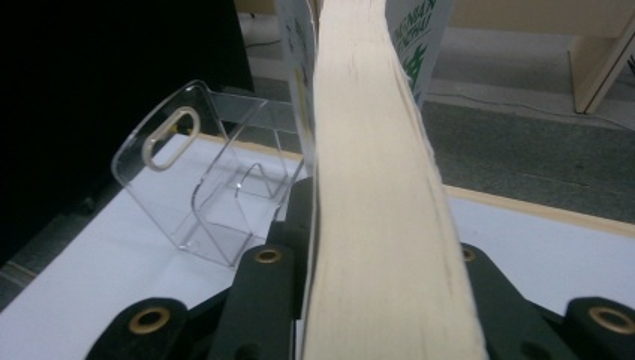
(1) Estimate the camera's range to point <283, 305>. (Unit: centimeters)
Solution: around 6.3 cm
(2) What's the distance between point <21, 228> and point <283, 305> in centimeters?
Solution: around 141.3 cm
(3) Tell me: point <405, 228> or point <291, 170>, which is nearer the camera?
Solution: point <405, 228>
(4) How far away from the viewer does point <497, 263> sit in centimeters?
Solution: around 33.0 cm
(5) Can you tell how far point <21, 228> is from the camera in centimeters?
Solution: around 107.5 cm
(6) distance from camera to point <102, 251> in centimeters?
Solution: around 39.5 cm
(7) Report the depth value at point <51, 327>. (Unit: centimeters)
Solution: around 33.9 cm
